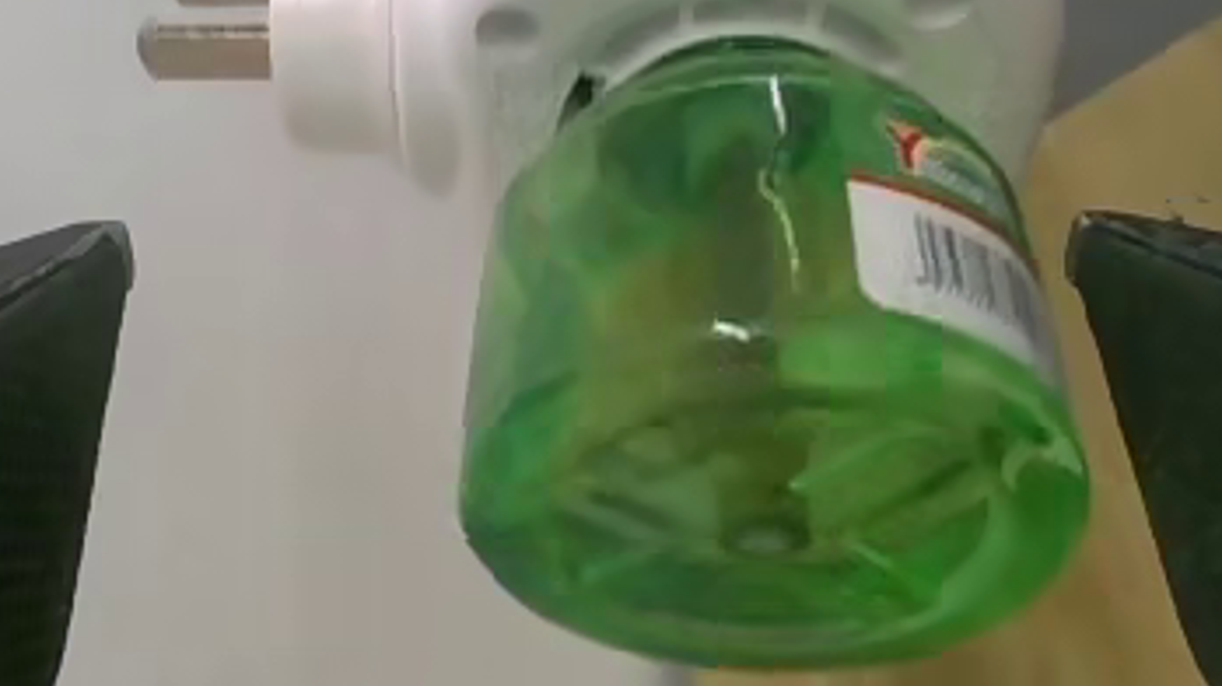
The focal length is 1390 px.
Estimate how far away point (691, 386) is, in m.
0.086
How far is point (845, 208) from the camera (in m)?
0.092
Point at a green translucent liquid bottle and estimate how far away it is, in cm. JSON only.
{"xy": [779, 435], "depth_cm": 8.8}
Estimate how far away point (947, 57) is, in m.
0.112
